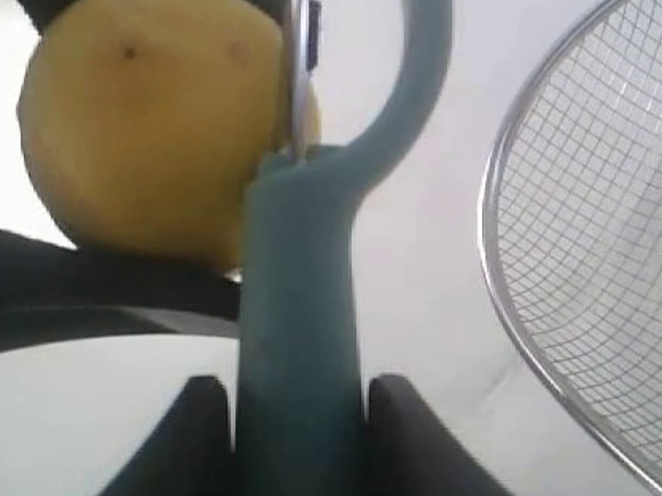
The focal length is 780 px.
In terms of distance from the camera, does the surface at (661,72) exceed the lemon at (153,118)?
yes
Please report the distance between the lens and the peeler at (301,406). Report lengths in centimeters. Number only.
10.1
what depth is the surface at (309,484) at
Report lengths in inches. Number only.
3.9
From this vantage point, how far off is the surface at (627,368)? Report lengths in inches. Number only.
11.8
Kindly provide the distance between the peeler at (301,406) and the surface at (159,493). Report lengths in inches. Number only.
0.9
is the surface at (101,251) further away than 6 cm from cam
yes
